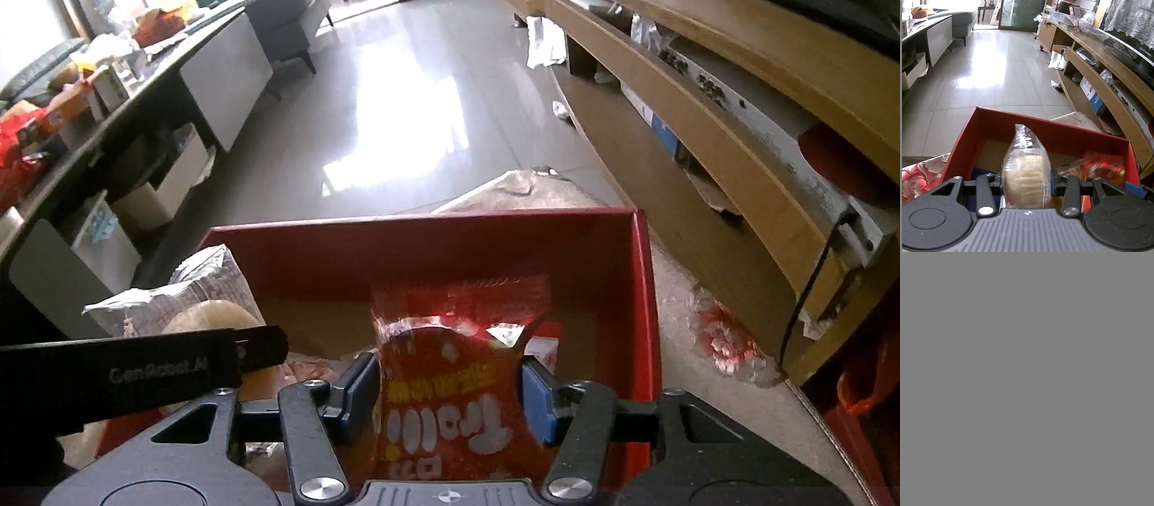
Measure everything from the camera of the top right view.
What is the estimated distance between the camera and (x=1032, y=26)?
212.0cm

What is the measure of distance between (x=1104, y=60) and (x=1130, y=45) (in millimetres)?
296

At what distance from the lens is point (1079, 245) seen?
3.6 cm

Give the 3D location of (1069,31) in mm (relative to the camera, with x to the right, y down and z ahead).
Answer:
(241, -567, 696)

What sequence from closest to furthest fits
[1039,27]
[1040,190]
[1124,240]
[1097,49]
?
[1124,240]
[1040,190]
[1097,49]
[1039,27]

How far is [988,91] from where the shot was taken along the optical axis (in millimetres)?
805

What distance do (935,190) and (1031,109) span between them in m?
0.71

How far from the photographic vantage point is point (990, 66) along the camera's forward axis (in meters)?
1.02

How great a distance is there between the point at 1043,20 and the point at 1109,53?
99.0 cm

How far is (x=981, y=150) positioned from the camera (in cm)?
23.7

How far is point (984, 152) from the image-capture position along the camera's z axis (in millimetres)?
238

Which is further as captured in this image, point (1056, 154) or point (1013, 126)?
point (1056, 154)

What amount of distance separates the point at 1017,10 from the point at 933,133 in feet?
7.88

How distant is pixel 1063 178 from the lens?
10.1cm

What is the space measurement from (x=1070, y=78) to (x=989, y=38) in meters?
1.38

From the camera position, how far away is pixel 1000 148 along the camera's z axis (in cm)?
24.9

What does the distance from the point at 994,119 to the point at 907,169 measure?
188 millimetres

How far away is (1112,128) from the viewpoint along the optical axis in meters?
0.56

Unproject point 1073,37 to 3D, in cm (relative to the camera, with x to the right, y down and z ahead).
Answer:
(23.0, -45.1, 60.2)

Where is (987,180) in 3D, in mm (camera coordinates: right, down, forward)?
(-28, 37, 91)

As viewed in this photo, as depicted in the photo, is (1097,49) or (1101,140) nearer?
(1101,140)

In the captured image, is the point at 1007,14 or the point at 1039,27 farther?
the point at 1007,14

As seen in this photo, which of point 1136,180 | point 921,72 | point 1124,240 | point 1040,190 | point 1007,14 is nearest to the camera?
point 1124,240
